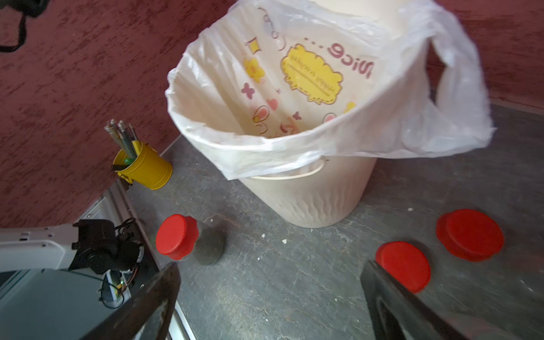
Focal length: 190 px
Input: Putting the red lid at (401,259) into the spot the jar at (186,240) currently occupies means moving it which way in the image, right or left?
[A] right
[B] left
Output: B
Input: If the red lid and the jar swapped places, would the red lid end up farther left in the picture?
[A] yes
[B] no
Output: A
